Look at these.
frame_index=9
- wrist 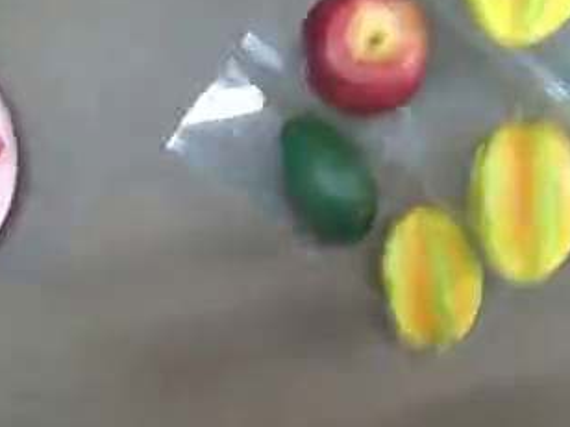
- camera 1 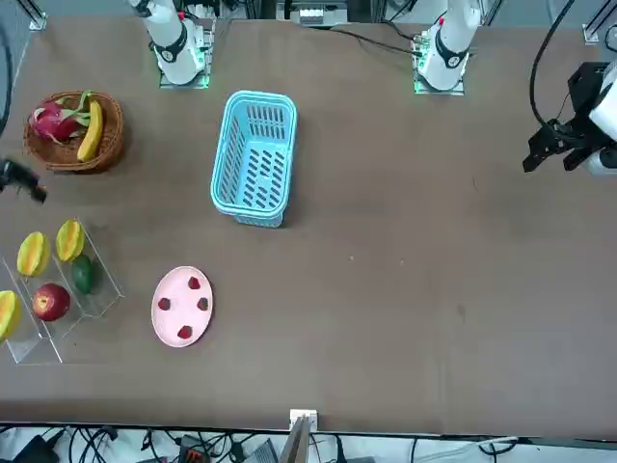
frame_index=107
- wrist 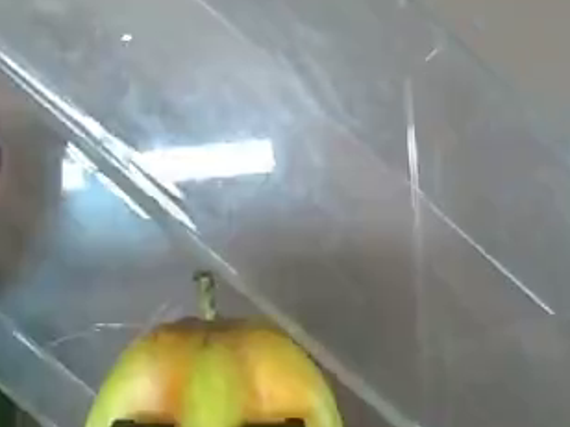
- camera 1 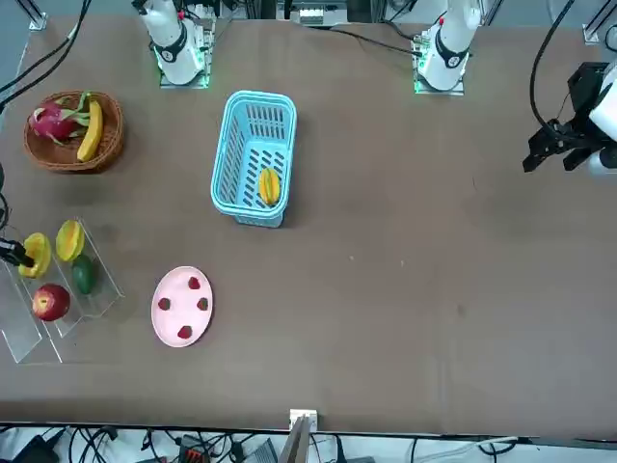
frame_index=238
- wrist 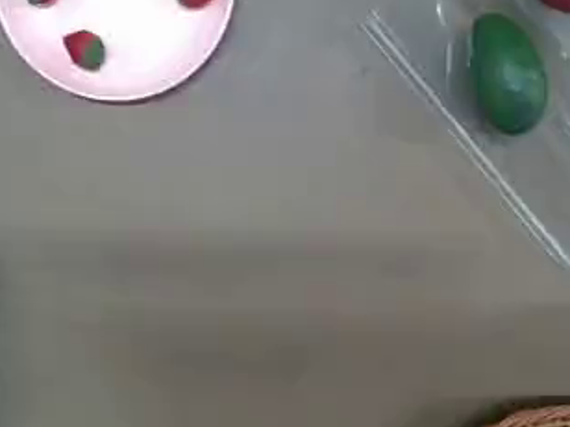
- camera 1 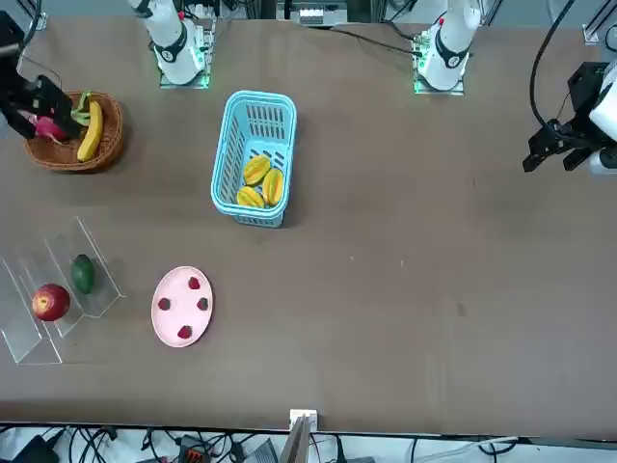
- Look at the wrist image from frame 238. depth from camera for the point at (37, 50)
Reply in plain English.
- Its depth is about 59.5 centimeters.
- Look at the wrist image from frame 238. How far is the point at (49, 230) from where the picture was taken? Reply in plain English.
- Maybe 63.3 centimeters.
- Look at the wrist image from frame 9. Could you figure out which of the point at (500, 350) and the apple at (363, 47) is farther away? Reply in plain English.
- My answer is the point at (500, 350).
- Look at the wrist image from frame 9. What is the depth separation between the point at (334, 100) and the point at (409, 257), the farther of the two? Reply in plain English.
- The point at (409, 257) sits 8.0 centimeters further back.
